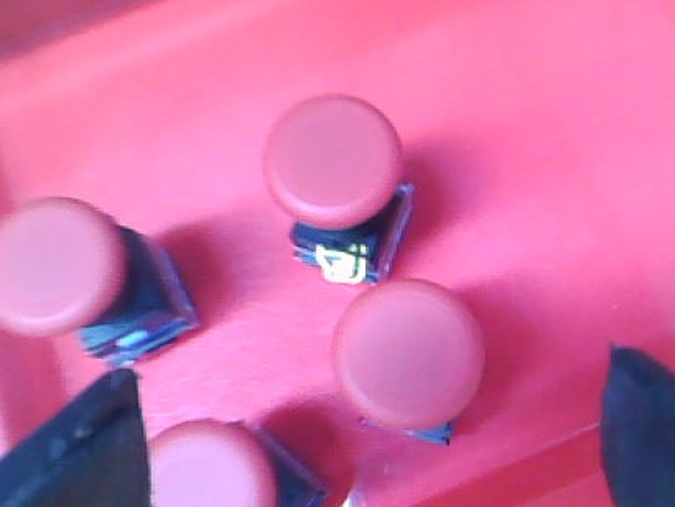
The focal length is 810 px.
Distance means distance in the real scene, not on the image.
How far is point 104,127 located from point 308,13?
0.089 metres

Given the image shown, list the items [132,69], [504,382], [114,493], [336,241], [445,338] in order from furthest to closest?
[132,69] > [504,382] > [336,241] > [445,338] > [114,493]

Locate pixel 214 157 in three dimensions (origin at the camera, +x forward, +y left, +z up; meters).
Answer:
(0.303, 0.046, 0.036)

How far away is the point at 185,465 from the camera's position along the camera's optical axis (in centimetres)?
20.2

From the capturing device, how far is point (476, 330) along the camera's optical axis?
0.204m

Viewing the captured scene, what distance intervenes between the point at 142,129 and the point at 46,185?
4.1cm

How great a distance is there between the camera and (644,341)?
0.269m

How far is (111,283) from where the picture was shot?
21.9 centimetres

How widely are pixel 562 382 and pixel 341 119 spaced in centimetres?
12.0

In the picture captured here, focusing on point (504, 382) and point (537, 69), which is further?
point (537, 69)

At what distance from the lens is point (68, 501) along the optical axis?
92mm

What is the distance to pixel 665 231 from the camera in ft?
0.905

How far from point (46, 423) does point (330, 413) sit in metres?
0.182

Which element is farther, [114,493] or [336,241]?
[336,241]

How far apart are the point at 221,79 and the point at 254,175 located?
0.041 meters

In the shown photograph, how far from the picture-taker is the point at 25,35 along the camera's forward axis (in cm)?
31.4

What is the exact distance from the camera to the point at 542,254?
0.917 feet

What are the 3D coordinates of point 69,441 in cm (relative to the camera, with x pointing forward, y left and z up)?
(9.5, 3.0, -2.1)

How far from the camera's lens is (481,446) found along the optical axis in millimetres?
268

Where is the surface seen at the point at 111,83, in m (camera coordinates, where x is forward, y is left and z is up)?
(0.314, 0.087, 0.066)

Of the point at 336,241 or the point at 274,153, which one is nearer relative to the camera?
the point at 274,153

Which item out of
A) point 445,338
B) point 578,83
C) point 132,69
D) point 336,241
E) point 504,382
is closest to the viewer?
point 445,338

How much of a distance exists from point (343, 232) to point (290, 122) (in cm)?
4.2
